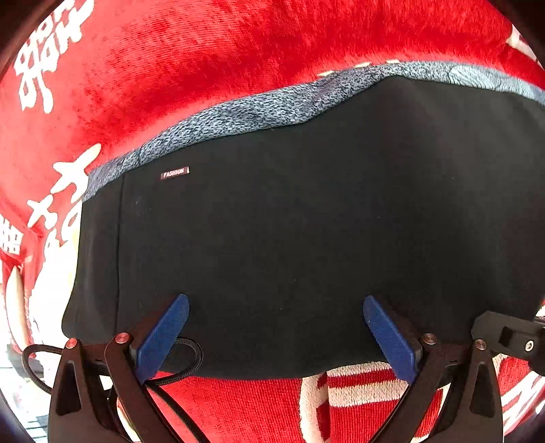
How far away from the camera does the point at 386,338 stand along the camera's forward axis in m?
0.078

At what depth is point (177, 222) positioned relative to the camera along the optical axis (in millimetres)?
137

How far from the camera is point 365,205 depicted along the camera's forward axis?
116 millimetres

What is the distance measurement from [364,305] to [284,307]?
4.6 cm

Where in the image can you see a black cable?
(186, 373)

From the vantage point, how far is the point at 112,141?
20.4cm

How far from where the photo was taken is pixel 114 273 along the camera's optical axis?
136 mm

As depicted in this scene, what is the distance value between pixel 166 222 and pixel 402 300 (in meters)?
0.165

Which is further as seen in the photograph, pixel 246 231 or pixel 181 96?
pixel 181 96

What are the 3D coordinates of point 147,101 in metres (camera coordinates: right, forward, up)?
(-0.139, 0.173, 0.145)

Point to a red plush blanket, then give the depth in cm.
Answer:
[204,61], 15.0 cm

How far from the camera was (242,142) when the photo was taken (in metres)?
0.144

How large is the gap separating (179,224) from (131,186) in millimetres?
73

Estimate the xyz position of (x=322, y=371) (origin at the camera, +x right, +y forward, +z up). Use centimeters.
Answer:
(3.1, 10.4, -8.6)

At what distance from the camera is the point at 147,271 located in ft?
0.435

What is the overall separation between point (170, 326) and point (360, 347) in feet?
0.348

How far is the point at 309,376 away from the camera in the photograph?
106 millimetres

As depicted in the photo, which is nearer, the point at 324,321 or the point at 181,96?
the point at 324,321
